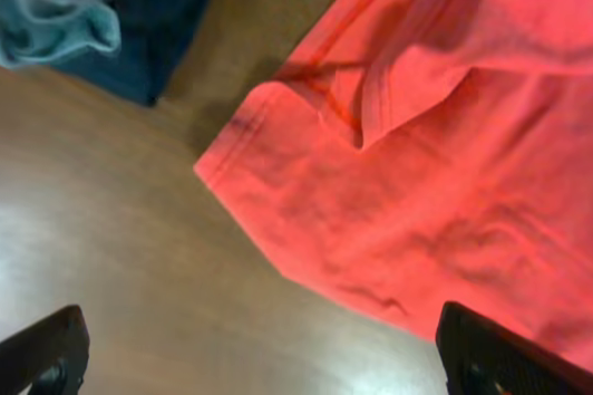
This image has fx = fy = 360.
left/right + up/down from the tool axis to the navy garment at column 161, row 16 Left 6.0 centimeters; up 7.3 centimeters
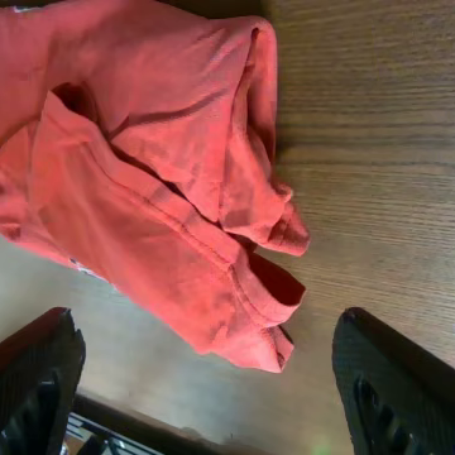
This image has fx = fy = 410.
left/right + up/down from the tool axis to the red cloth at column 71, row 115 Left 7.3 centimeters; up 3.4 centimeters
